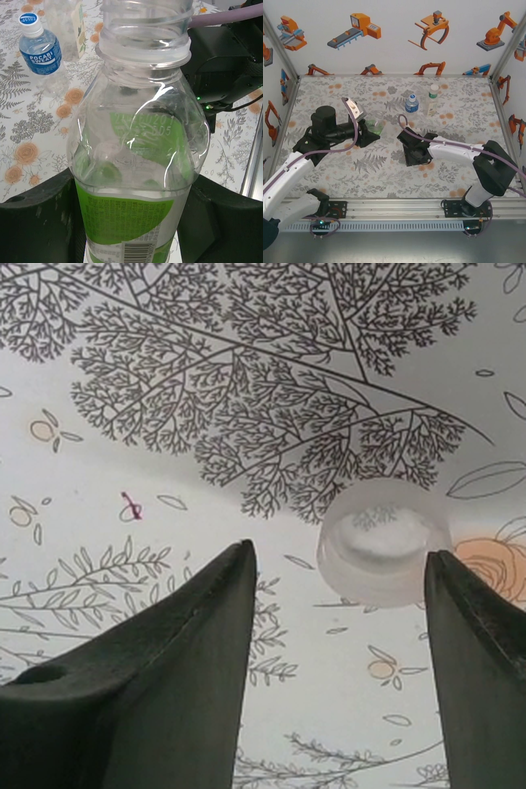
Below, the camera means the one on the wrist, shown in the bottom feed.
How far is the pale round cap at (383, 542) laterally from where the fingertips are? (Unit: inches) 0.4 inches right
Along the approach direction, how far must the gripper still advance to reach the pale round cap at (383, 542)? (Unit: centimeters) 1.3 centimeters
